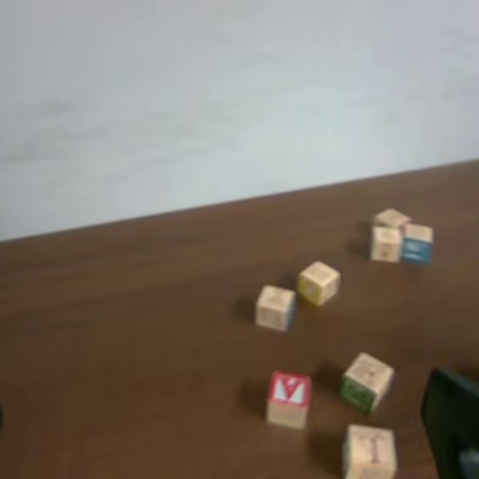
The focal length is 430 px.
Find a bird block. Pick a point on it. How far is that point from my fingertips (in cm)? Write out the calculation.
Where the fingertips would meet: at (209, 393), depth ≈ 9.5 cm
Bird block: at (288, 403), depth ≈ 33.7 cm
Ahead = object depth - fingertip depth = 33.7 - 9.5 = 24.2 cm
Right of the fingertips ≈ 5.9 cm
Down from the fingertips ≈ 9.4 cm
Straight-line distance = √(ahead² + right² + down²) = √(24.2² + 5.9² + 9.4²) = 26.6 cm
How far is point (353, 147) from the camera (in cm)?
64.2
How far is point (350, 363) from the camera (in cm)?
40.0
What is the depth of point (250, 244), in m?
0.556
